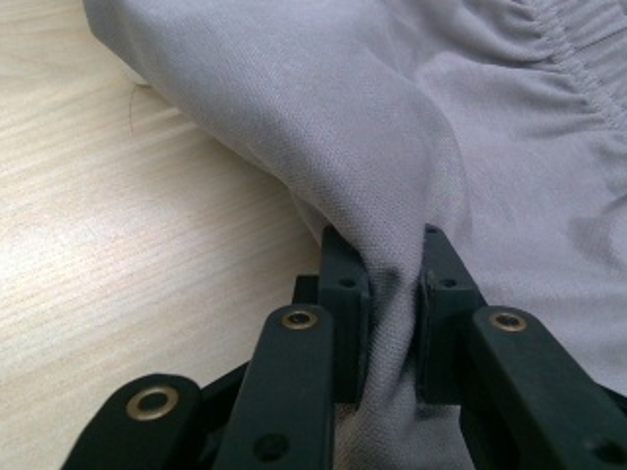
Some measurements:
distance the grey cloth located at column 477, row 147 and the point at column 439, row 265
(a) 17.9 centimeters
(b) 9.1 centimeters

b

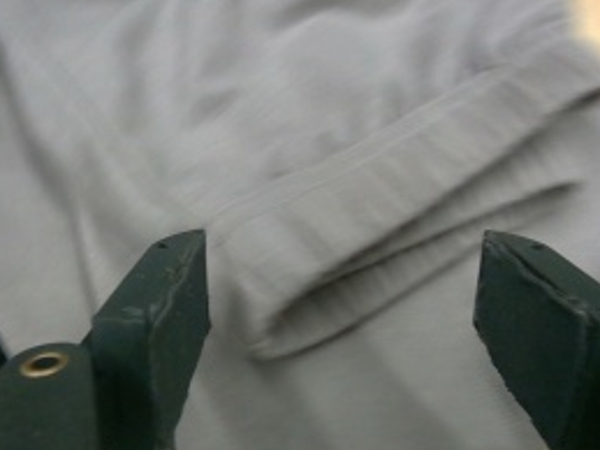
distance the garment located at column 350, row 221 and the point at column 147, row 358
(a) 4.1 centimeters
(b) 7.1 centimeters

b

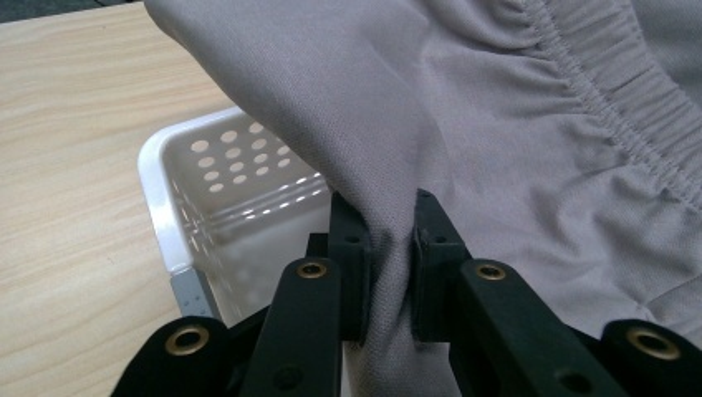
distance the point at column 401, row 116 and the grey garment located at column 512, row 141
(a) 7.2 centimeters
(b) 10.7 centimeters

a

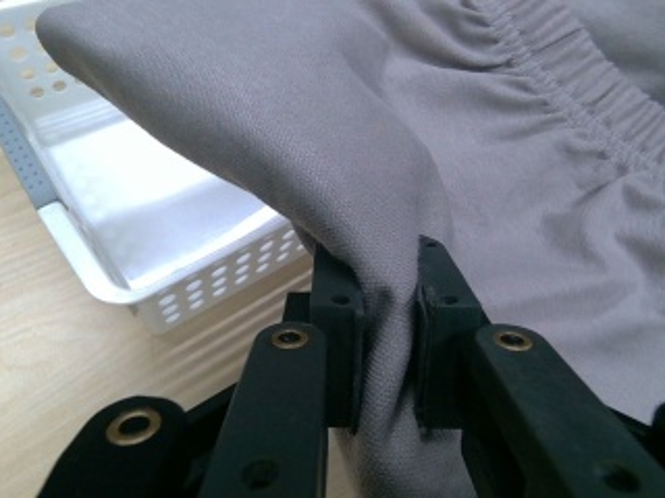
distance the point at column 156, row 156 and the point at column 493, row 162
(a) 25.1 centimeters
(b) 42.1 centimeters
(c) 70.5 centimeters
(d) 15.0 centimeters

a

